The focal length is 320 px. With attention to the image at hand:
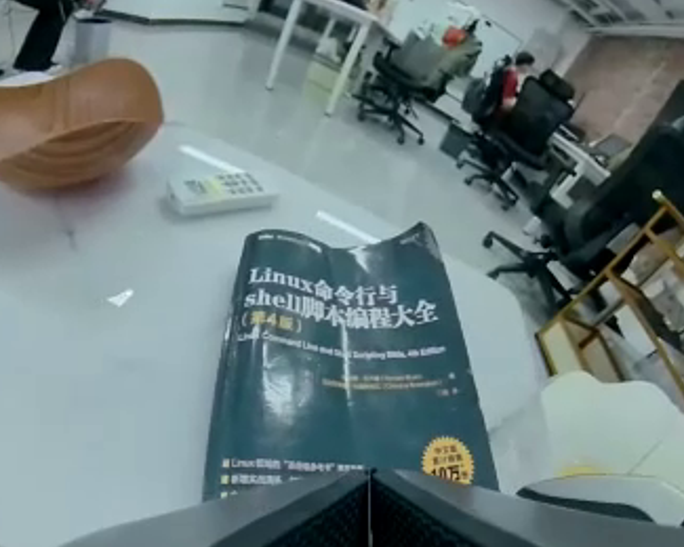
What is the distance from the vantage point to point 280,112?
1.972m

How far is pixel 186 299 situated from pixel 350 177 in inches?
58.82

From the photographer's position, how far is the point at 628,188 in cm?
93.5

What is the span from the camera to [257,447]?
0.150 metres

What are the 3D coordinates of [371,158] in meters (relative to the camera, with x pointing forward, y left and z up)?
(1.959, -0.176, 0.721)

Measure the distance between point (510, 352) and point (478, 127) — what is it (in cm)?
353.7

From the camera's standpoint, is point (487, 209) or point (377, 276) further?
point (487, 209)

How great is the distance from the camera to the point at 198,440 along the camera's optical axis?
178 millimetres

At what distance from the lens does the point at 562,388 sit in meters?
0.600

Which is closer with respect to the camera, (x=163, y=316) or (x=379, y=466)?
(x=379, y=466)

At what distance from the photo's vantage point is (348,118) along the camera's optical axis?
240.5 cm

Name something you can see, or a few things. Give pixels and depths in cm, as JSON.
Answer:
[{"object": "remote", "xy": [215, 194], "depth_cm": 32.7}, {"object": "book", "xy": [342, 367], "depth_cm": 20.8}]

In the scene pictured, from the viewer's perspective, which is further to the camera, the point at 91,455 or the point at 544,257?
the point at 544,257

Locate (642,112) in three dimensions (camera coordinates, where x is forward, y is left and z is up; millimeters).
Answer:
(2115, -2727, 1607)

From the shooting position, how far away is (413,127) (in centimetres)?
265.9

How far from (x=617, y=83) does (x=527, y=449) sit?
4347 mm

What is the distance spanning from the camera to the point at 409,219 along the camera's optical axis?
154.8cm

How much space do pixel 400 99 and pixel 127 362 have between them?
288.9 cm
